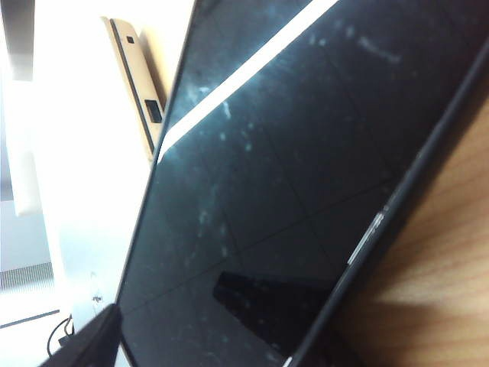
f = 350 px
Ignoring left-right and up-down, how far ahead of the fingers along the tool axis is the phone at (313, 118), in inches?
0.5 in
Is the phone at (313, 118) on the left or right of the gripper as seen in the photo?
right
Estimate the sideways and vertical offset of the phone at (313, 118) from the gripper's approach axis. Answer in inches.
0.9 in to the right / 2.1 in up
